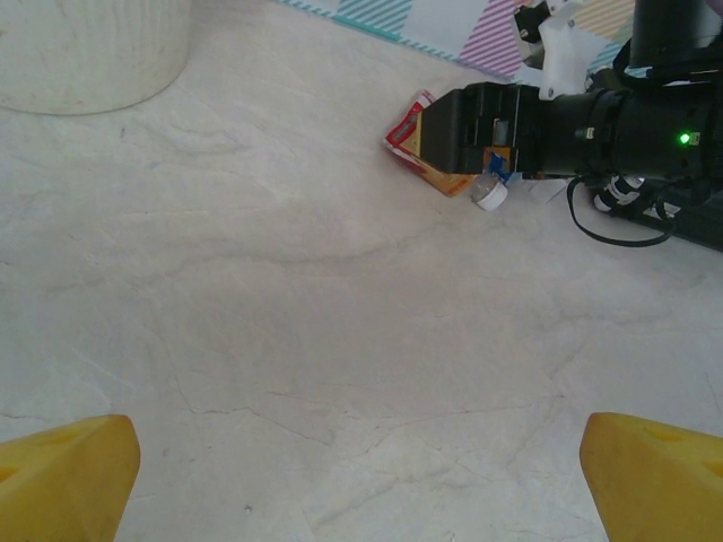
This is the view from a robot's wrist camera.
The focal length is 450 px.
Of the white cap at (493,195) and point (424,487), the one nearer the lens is point (424,487).
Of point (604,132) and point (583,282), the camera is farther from point (583,282).
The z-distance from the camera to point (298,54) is 490 mm.
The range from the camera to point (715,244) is 539 mm.
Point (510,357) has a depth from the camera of 380 mm.
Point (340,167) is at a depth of 426 mm.
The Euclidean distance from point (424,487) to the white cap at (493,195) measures 278 mm.
